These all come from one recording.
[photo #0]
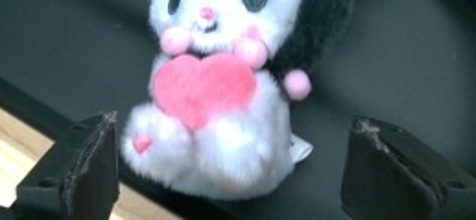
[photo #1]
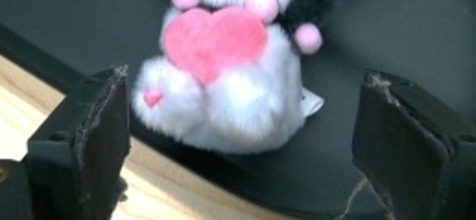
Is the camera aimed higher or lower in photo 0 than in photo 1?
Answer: higher
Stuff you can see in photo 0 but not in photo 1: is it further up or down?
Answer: up
